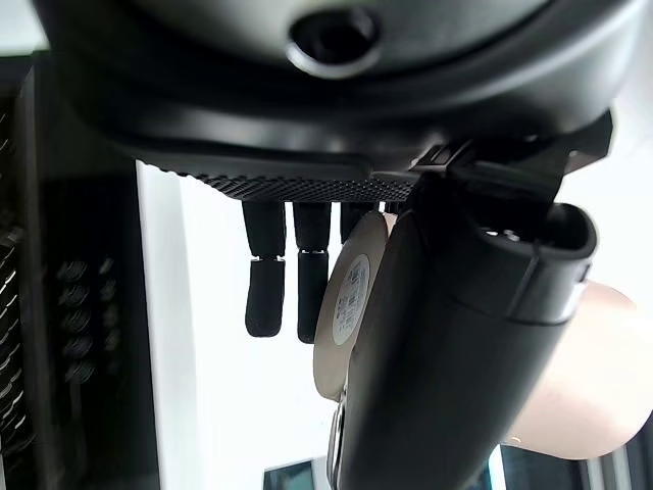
**Question:** Is distance camera to the point at (x=398, y=378) smaller than 3 cm?
**Answer:** no

**Question:** The point at (x=409, y=199) — depth in cm? Digits only.
**Answer:** 7.0

**Question:** How far from the point at (x=480, y=409) is the point at (x=415, y=414) in cm? Digits only.
**Answer:** 1.4

**Question:** From the camera, how far is the point at (x=461, y=401) in cm? Digits only.
**Answer:** 6.6

**Question:** Depth ordering question: the point at (x=569, y=371) in front of the point at (x=415, y=414) relative to the camera?
**Answer:** no

**Question:** If I'm looking through this camera, how far away is the point at (x=480, y=409) in cm? Digits only.
**Answer:** 6.6

